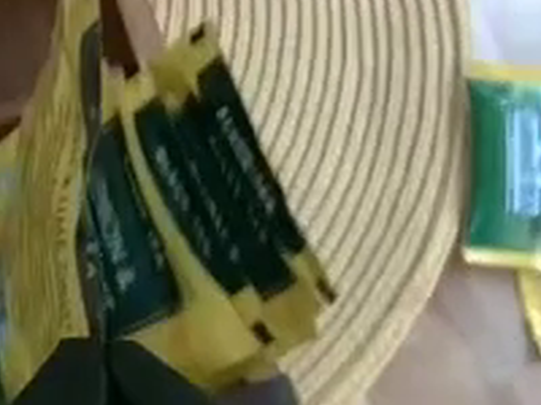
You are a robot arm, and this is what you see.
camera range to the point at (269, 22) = 11.4 in
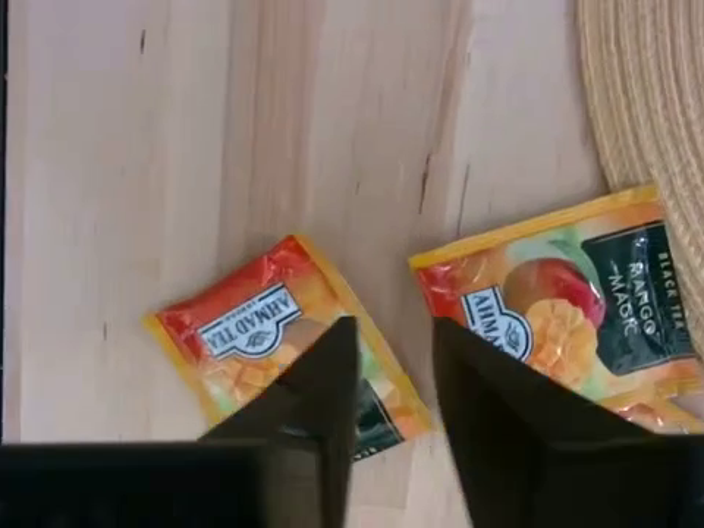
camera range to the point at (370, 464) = 6.3 in
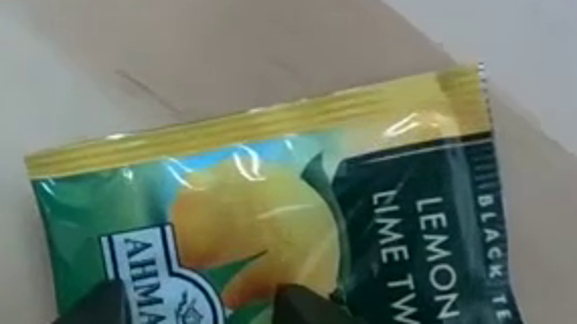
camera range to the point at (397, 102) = 3.7 in
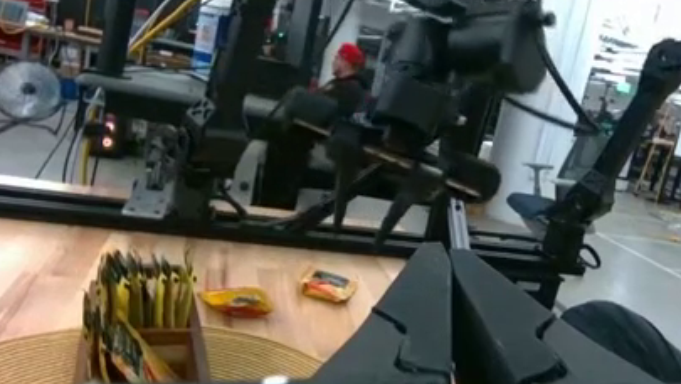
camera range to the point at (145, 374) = 13.5 in
